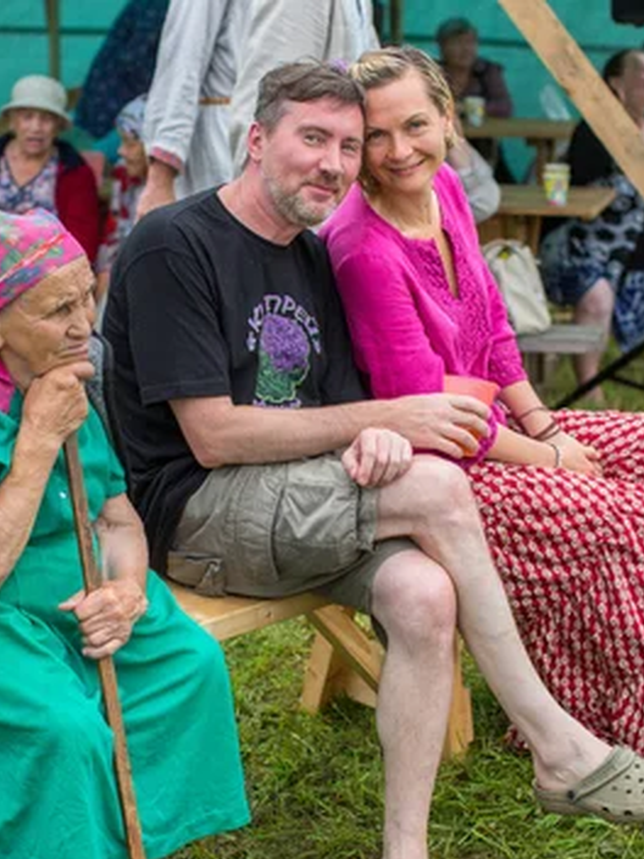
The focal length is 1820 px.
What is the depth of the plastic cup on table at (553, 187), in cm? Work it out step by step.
Opposite edges: (556, 162), (555, 205)
Physical span ≈ 14.6 cm
Span in the image = √((556 - 555)² + (205 - 162)²) = 43 px
Depth = focal length × physical span / span in the image = 1820 × 14.6 / 43 = 618.0 cm
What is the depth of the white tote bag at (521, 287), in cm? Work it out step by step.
Opposite edges: (502, 239), (540, 332)
Physical span ≈ 31.6 cm
Span in the image = √((540 - 502)² + (332 - 239)²) = 100 px
Depth = focal length × physical span / span in the image = 1820 × 31.6 / 100 = 575.1 cm
